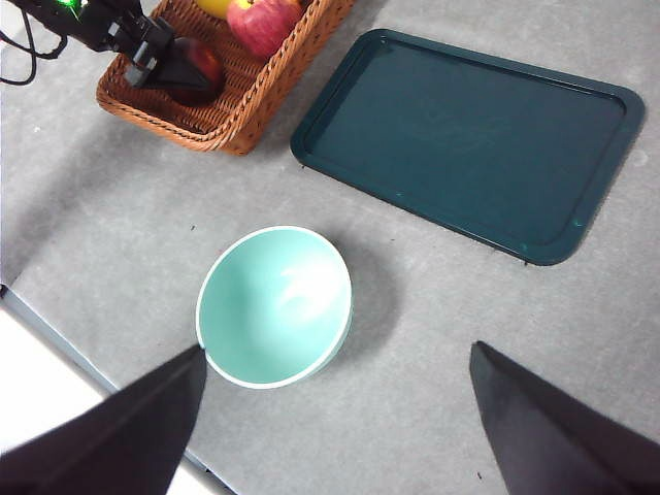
L/R of the bowl at 274,306 w.r.t. gripper ... Left
tool tip to the bowl at 274,306 along axis ... 9.5 inches
